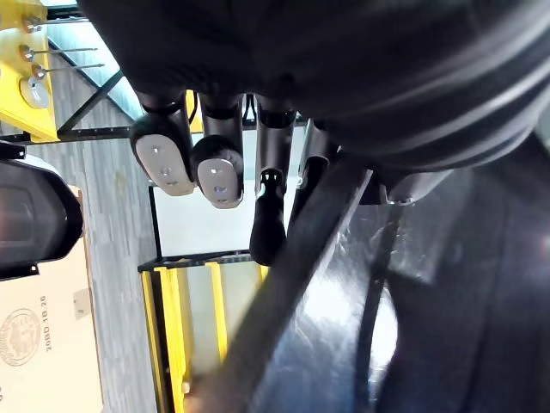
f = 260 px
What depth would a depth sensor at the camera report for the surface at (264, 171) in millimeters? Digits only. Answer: 112
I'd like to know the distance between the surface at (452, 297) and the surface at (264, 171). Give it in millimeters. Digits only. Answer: 132
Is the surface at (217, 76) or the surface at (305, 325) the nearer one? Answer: surface at (217, 76)
